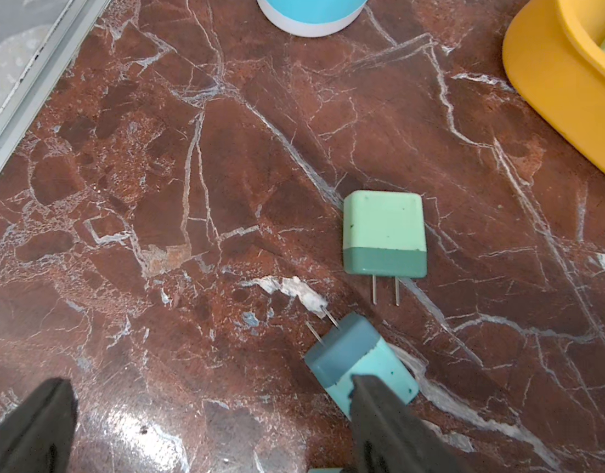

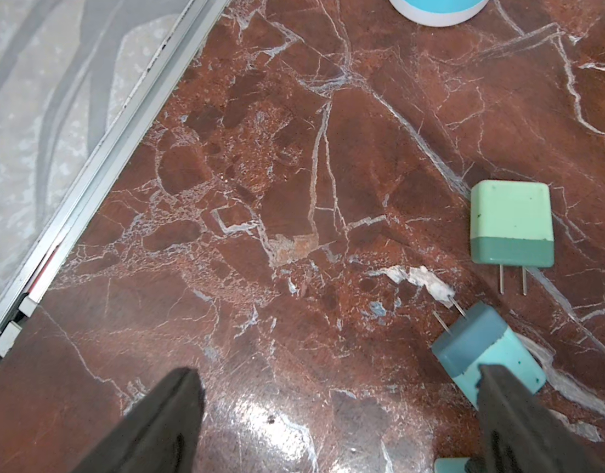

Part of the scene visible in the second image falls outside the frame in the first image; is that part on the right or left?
left
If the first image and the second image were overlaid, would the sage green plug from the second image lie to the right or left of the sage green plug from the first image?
right
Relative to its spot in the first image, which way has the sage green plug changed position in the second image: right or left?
right
